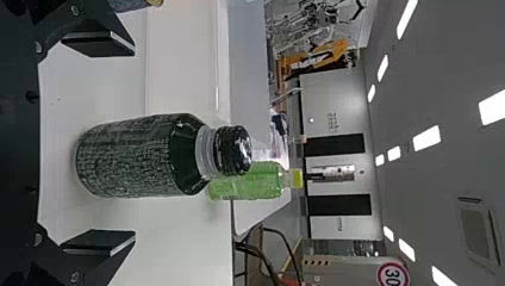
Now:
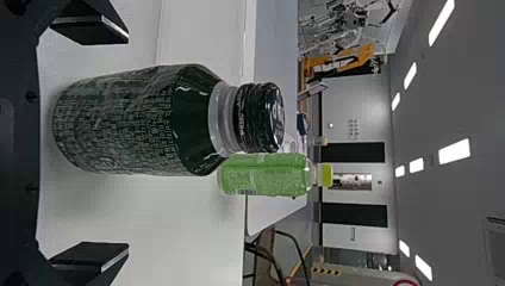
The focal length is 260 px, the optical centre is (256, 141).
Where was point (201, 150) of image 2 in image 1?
[192, 177]
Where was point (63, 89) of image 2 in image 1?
[82, 137]
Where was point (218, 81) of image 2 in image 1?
[202, 125]
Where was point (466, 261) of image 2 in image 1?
[443, 239]
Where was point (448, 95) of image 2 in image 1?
[418, 86]
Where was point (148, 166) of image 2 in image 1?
[153, 191]
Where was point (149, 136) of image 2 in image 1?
[154, 171]
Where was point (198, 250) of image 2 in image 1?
[192, 252]
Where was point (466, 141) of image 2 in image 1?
[436, 128]
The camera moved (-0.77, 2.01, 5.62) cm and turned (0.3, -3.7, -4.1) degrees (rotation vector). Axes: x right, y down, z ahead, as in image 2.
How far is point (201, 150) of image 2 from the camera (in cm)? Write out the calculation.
Match in image 1: (192, 177)
Lens distortion: small
Without the rotation = (192, 177) rotated by (-0.3, 3.7, 4.1) degrees = (207, 174)
Disparity in y = 174 - 150 = 24 px
Pixels from centre = 174 - 141 = 33 px
Depth = (focal length * move down - pixels from centre * move ahead) / disparity = (260 * 2.01 - 33 * 5.62) / 24 = (522.6 - 185.46) / 24 = 337.14 / 24 = 14.0 cm
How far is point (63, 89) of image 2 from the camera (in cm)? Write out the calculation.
Match in image 1: (82, 137)
Lens distortion: small
Without the rotation = (82, 137) rotated by (-0.3, 3.7, 4.1) degrees = (106, 127)
Disparity in x = 106 - 63 = 43 px
Pixels from centre = 106 - 256 = -150 px
Depth = (focal length * move right - pixels from centre * move ahead) / disparity = (260 * (-0.77) - (-150) * 5.62) / 43 = (-200.2 - (-843)) / 43 = 642.8 / 43 = 14.9 cm
